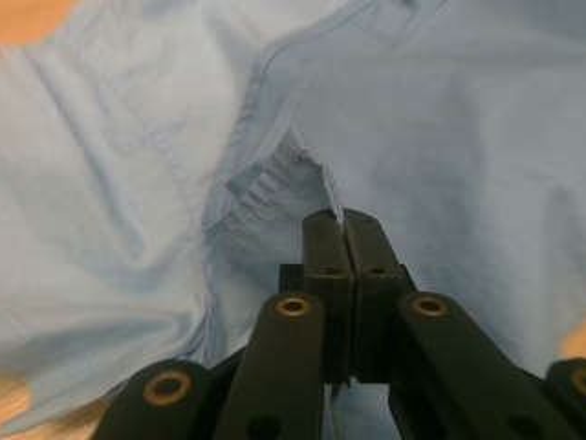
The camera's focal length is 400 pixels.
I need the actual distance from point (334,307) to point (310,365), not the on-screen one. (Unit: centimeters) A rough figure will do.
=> 2
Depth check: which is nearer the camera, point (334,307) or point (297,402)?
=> point (297,402)
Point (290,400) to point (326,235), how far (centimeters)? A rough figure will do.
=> 5
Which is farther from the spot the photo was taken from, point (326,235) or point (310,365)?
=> point (326,235)
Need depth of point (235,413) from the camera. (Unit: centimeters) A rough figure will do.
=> 5
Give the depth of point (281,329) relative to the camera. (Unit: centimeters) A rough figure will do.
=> 7
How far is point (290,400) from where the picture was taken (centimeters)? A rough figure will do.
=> 5
